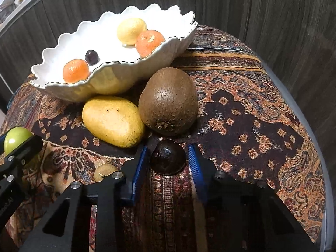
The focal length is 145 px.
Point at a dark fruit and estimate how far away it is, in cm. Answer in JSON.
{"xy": [167, 160], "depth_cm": 10.7}
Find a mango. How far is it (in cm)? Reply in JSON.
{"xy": [113, 120], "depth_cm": 12.0}
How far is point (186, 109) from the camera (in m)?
0.109
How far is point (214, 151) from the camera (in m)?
0.124
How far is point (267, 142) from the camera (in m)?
0.122
